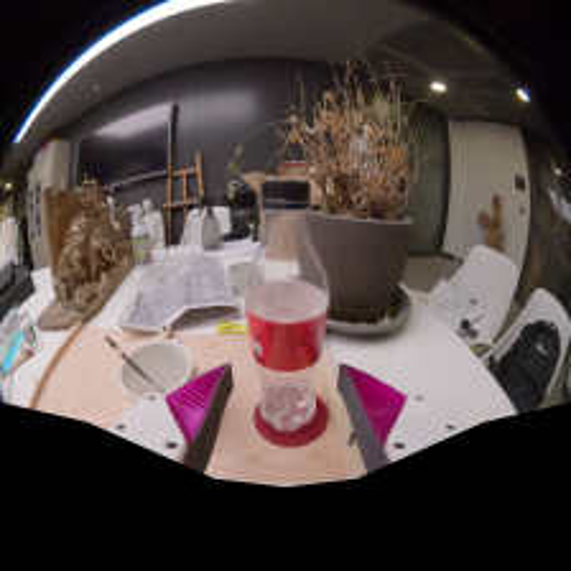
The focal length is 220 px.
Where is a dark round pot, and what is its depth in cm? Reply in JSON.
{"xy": [363, 263], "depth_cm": 33.1}
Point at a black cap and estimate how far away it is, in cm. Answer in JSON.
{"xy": [276, 192], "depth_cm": 12.1}
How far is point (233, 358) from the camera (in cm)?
32.7
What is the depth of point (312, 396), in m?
0.193
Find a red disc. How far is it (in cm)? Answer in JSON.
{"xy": [304, 434], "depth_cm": 20.9}
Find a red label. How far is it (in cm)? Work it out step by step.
Pixel: (284, 347)
Edges: (251, 341), (322, 341)
Span in the image = 322 - 251 = 71 px
True span: about 5.0 cm
Distance from the camera = focal length * true span / span in the image = 220 * 5.0 / 71 = 15.5 cm
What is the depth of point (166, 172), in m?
1.824
